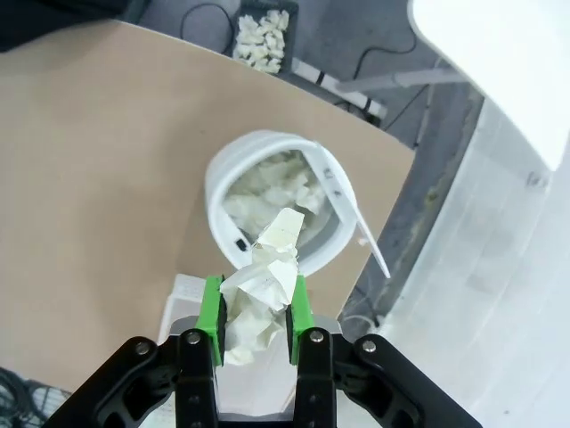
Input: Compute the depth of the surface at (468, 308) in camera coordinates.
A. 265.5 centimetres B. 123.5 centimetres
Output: B. 123.5 centimetres
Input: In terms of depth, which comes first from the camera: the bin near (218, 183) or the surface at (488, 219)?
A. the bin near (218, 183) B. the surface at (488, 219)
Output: A. the bin near (218, 183)
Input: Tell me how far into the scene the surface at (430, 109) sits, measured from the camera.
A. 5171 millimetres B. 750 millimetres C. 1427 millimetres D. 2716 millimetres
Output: C. 1427 millimetres
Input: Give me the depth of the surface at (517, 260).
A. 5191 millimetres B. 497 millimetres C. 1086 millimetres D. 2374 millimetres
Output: C. 1086 millimetres
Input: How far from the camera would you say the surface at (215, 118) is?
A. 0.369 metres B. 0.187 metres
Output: A. 0.369 metres
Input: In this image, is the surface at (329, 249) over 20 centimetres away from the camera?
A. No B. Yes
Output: B. Yes
